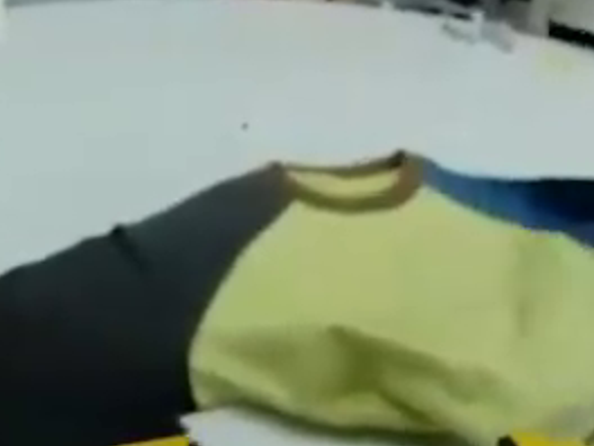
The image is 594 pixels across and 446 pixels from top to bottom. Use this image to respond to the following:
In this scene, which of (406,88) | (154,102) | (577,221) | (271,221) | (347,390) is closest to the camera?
(347,390)

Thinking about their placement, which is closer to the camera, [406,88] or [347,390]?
[347,390]

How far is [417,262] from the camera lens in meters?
0.33

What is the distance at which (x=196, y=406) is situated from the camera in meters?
0.23

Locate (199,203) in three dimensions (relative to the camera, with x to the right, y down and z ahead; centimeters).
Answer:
(-7.3, -1.4, 35.0)

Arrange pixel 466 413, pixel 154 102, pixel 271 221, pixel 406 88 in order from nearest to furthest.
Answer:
pixel 466 413
pixel 271 221
pixel 154 102
pixel 406 88

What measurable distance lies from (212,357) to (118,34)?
58.6 cm

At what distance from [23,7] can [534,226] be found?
95.0 centimetres

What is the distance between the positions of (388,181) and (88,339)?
0.27 metres

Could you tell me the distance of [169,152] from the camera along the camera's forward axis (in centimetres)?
40.8

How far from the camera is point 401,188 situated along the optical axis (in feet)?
1.30

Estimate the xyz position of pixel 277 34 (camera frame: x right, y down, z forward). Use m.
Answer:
(-0.034, -0.297, 0.718)

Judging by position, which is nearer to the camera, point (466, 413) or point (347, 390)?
point (466, 413)

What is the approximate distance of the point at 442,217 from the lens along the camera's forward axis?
37.5cm

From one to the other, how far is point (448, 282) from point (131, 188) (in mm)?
247

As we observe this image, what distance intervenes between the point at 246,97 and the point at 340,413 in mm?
378

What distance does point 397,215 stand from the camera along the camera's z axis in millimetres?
368

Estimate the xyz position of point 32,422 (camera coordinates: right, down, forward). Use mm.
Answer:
(-130, 94, 192)

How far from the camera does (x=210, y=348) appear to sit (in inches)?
9.68

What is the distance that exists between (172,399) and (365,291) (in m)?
0.14

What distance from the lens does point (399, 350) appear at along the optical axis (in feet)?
0.73

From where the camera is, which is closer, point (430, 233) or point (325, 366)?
point (325, 366)

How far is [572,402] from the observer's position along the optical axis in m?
0.19
